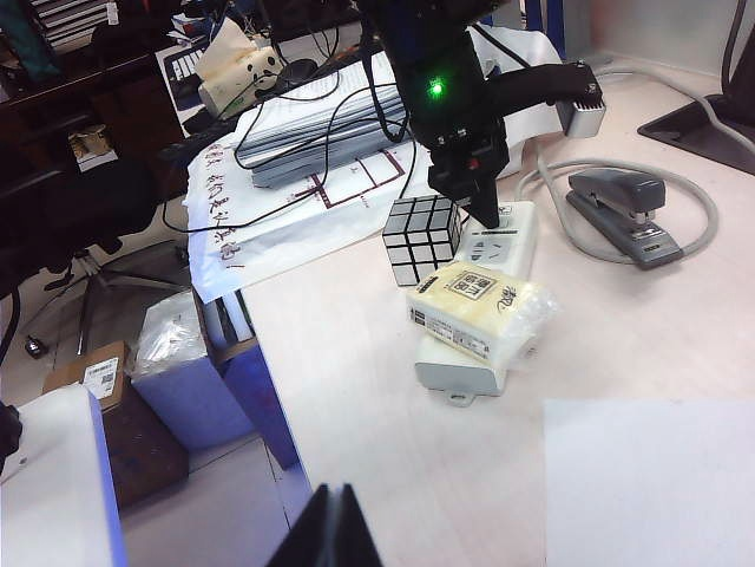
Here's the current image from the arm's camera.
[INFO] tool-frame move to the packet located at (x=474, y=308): right by 2.4 inches, down by 4.3 inches, forward by 8.5 inches
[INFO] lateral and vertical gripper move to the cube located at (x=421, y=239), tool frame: right by 1.3 inches, down by 4.7 inches
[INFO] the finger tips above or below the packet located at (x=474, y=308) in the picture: below
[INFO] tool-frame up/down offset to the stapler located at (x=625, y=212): down by 3.7 inches
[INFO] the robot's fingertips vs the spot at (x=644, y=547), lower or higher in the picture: higher
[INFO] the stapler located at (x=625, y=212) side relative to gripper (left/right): right
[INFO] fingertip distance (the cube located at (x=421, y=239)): 14.1 inches
